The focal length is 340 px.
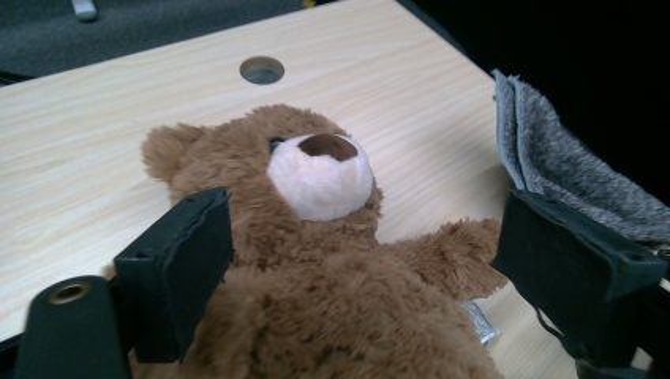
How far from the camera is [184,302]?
7.1cm

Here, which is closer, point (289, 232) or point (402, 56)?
point (289, 232)

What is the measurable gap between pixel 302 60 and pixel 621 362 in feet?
1.277

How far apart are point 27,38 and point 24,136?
52.18 inches

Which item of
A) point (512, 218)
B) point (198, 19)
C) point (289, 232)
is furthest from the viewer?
point (198, 19)

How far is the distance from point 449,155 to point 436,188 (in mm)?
46

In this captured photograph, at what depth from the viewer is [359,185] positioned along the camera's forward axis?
0.620 ft

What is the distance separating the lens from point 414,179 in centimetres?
32.5

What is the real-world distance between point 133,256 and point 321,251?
0.383 feet

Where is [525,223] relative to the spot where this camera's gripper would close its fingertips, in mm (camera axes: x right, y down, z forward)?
(38, 2, -26)

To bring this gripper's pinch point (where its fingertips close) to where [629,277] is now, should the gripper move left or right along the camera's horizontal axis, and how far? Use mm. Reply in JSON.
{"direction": "right", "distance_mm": 43}

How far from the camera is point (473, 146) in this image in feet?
1.175

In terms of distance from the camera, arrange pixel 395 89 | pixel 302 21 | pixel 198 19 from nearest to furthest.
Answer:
pixel 395 89 < pixel 302 21 < pixel 198 19

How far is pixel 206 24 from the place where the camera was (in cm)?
139.5

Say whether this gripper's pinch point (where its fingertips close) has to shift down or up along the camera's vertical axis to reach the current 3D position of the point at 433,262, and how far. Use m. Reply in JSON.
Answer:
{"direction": "down", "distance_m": 0.041}

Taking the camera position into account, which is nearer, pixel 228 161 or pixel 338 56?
pixel 228 161

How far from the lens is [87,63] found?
1190 mm

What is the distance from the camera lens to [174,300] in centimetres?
6.7

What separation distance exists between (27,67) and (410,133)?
1.407m

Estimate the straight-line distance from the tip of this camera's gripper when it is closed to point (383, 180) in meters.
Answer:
0.210

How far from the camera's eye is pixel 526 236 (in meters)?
0.086

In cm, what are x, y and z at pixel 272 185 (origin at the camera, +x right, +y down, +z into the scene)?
(-3.1, -0.2, 17.8)

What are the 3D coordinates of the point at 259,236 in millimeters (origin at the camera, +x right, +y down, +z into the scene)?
(-37, 24, 172)

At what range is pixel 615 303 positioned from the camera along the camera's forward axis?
64 mm

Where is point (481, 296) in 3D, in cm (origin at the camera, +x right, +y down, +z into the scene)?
(9.4, 6.8, 21.7)

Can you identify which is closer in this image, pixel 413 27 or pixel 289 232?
pixel 289 232

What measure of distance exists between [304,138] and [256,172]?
32 millimetres
